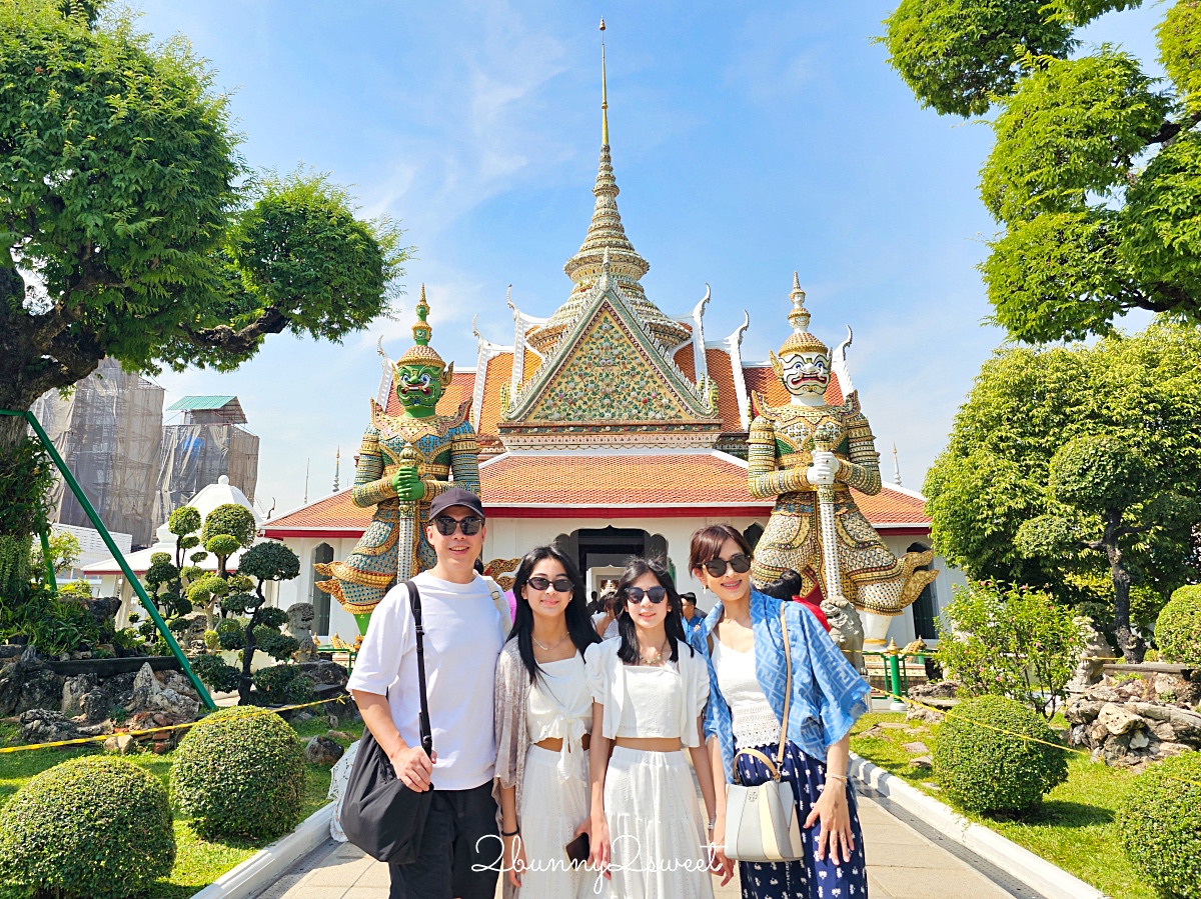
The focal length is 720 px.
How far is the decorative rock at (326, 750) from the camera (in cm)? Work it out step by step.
Opposite edges: (304, 750), (344, 750)
Actual size: about 34.2 cm
Size in the image = 344 - 304 = 40 px
Depth = focal length * actual size / size in the image = 720 * 34.2 / 40 = 615.6 cm
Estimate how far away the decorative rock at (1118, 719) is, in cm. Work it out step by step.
Opposite edges: (1104, 704), (1144, 726)
Actual size: about 35.2 cm
Size in the image = sqrt((1144 - 1104)^2 + (726 - 704)^2) = 46 px
Depth = focal length * actual size / size in the image = 720 * 35.2 / 46 = 551.0 cm
